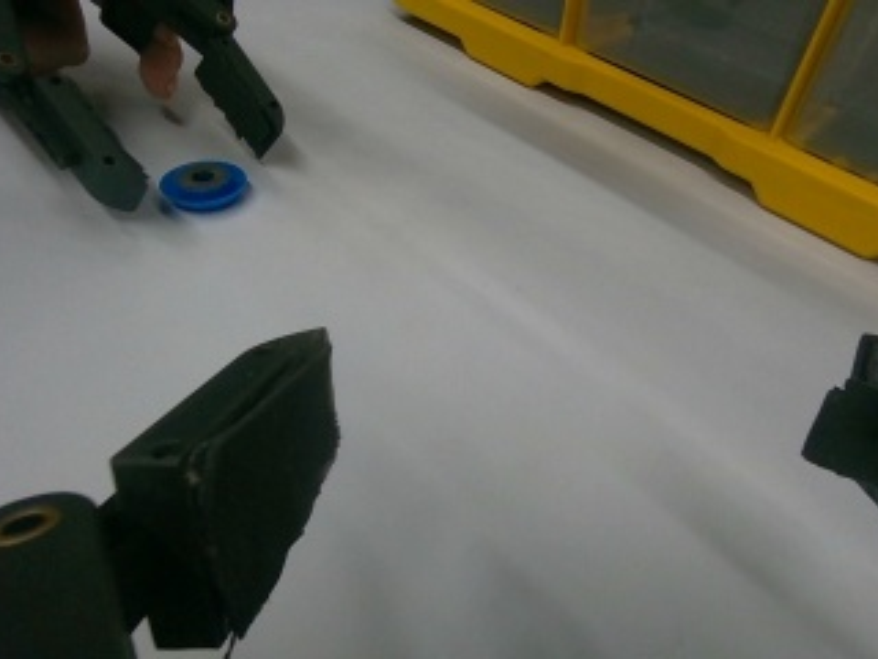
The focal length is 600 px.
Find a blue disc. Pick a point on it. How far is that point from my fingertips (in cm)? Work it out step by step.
Where the fingertips would meet: at (573, 363), depth ≈ 11.2 cm
Blue disc: at (201, 185), depth ≈ 21.7 cm
Forward = object depth − fingertip depth = 21.7 − 11.2 = 10.5 cm
Right of the fingertips ≈ -12.7 cm
Down from the fingertips ≈ -5.9 cm
Total distance = √(forward² + right² + down²) = √(10.5² + (-12.7)² + (-5.9)²) = 17.5 cm
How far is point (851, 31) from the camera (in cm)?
22.2
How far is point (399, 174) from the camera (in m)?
0.250
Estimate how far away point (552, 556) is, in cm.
14.2
